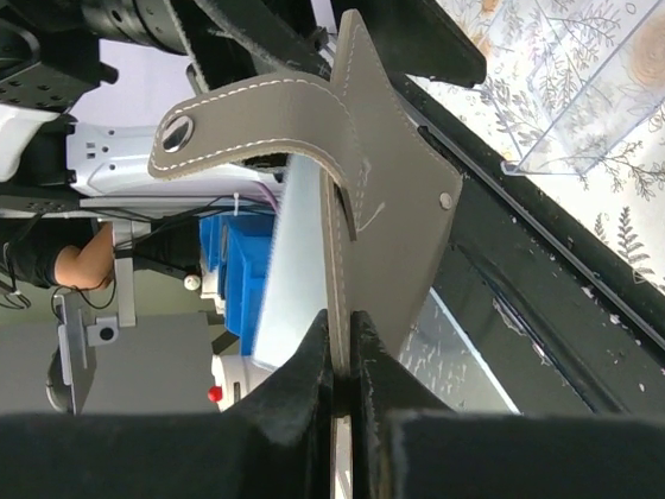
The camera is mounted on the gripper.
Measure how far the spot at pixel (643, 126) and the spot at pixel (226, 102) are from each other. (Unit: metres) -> 0.273 m
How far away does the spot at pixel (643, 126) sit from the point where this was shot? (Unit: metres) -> 0.299 m
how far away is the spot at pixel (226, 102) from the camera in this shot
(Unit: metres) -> 0.132 m
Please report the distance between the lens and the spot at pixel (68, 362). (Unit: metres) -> 0.699 m
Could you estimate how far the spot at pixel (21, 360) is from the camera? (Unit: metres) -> 2.430 m
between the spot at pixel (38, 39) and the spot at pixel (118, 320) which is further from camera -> The spot at pixel (118, 320)
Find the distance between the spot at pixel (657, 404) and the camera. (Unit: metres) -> 0.295 m
